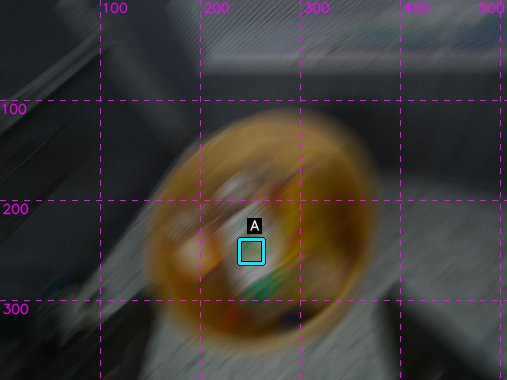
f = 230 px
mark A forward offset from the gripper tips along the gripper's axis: 15.1 centimeters
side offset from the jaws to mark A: 1.9 centimeters left
